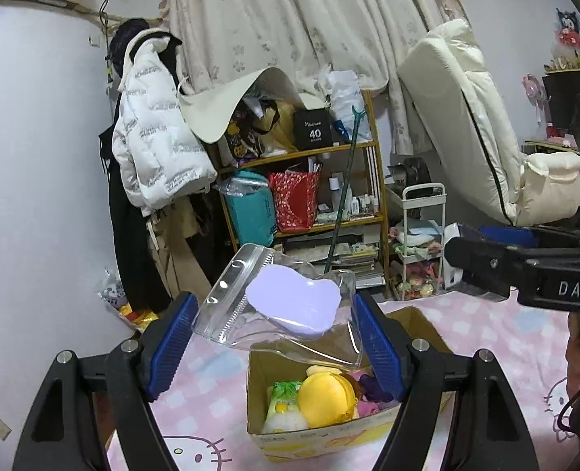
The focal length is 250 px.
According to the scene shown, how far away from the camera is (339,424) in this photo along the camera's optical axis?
186mm

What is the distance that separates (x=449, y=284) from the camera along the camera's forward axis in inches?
5.44

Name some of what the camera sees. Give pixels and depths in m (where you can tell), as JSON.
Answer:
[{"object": "yellow round puff", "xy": [325, 400], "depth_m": 0.247}, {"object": "cream mattress", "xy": [464, 119], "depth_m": 0.609}, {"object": "lilac heart-shaped sponge", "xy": [292, 296], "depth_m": 0.109}, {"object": "cardboard box", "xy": [318, 434], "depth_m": 0.191}, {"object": "pink Hello Kitty bedsheet", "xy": [493, 345]}]

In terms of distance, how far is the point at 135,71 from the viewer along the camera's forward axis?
683 millimetres

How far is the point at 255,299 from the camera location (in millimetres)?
108

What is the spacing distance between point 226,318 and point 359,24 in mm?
1377

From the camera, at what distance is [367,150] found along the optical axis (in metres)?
1.124

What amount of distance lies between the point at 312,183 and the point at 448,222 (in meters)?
0.918

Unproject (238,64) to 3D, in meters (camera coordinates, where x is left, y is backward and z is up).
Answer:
(0.258, -1.055, 0.891)

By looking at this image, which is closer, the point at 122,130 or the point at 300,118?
the point at 122,130

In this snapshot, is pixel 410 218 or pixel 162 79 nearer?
pixel 162 79

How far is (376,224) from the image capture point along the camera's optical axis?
1.110 meters

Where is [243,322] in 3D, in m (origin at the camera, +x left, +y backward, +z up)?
(0.020, -0.105, -0.039)

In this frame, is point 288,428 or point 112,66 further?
point 112,66

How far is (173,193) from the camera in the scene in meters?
0.684

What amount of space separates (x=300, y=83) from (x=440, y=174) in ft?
2.934

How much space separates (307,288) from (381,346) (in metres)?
0.044

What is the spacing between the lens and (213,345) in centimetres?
48.6
